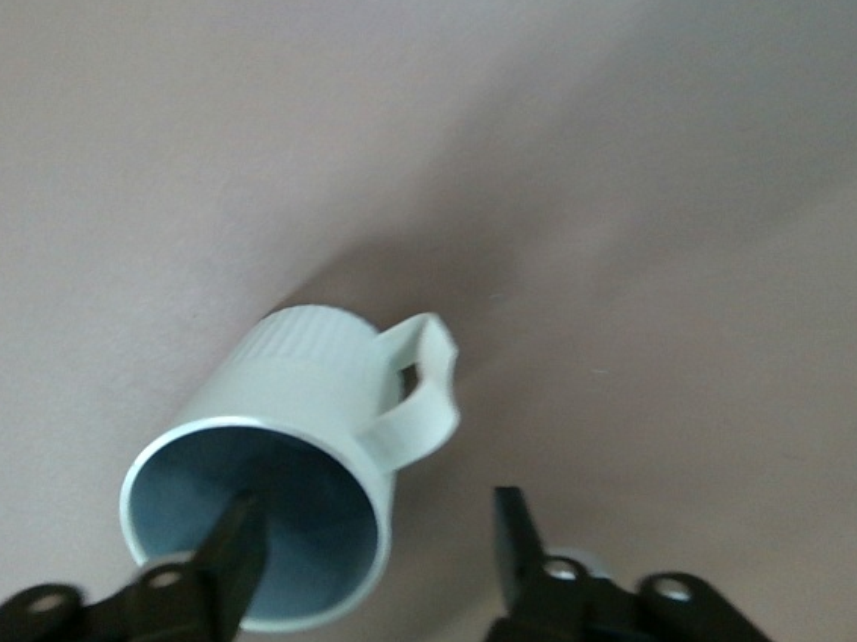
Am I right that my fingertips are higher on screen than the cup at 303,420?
no
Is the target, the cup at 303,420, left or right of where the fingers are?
left
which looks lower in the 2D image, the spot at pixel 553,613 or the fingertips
the spot at pixel 553,613
